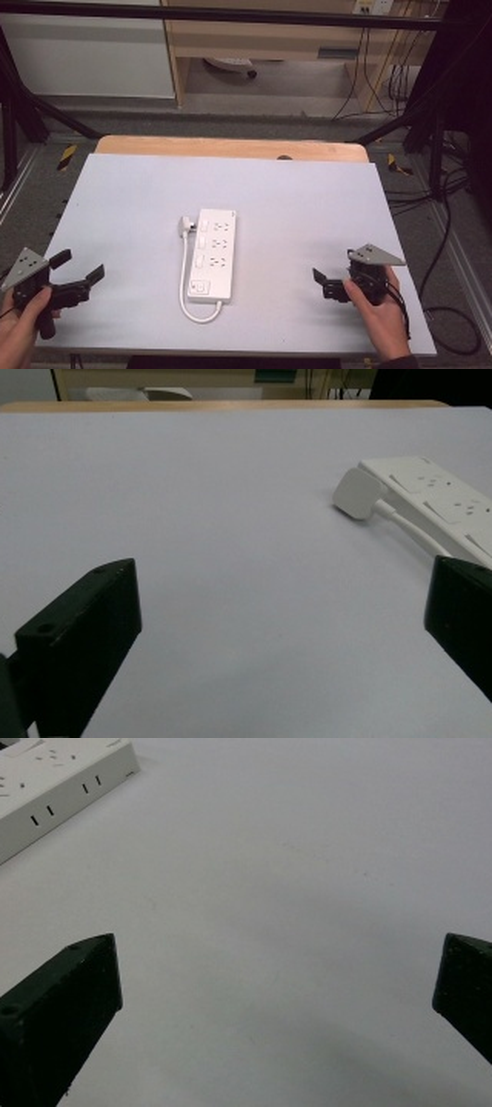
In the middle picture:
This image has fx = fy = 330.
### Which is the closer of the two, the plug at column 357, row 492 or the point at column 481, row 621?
The point at column 481, row 621

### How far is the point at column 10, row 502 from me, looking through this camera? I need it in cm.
Roughly 24.7 centimetres

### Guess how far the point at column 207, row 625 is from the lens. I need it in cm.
Roughly 19.0 centimetres

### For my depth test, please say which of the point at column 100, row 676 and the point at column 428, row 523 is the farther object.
The point at column 428, row 523

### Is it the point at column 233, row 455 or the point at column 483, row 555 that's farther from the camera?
The point at column 233, row 455

